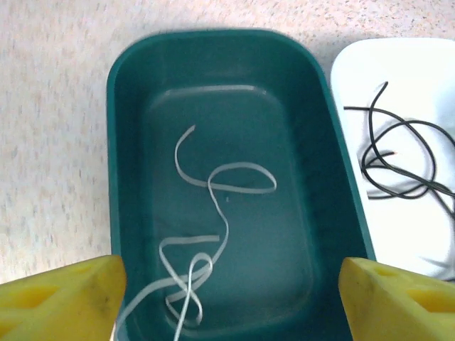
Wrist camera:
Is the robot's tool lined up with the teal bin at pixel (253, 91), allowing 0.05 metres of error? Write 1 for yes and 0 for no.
1
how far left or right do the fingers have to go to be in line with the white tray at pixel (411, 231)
16.8 centimetres to the right
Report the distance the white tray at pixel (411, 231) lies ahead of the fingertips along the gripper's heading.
about 13.8 centimetres
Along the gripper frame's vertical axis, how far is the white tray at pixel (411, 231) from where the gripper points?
9.5 centimetres down
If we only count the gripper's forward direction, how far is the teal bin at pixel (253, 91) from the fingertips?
about 20.9 centimetres
